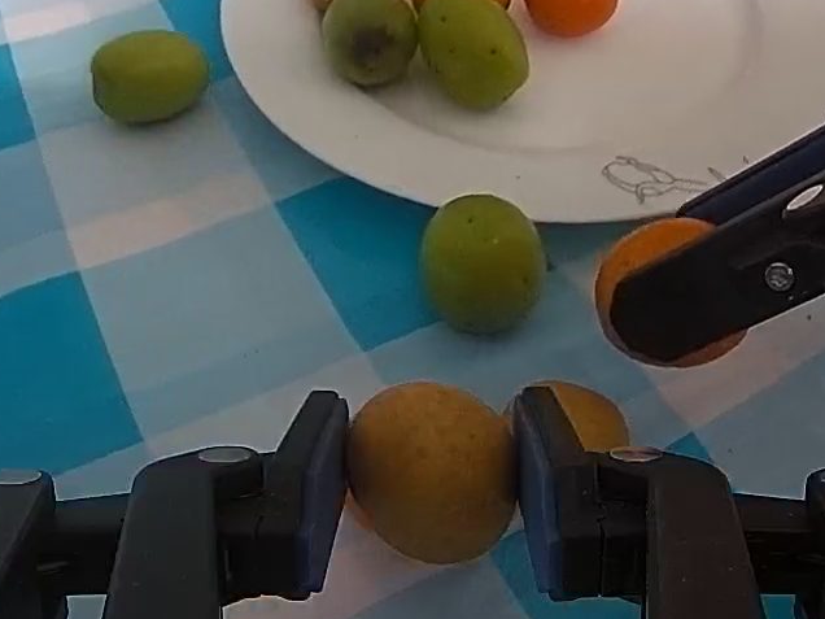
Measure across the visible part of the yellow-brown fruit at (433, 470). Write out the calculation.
Physical span ≈ 2.9 cm
Opposite edges: (433, 383), (433, 565)
Apparent span = 565 - 383 = 182 px
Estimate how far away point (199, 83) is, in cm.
28.2
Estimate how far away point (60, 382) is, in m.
0.22
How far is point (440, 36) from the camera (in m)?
0.27
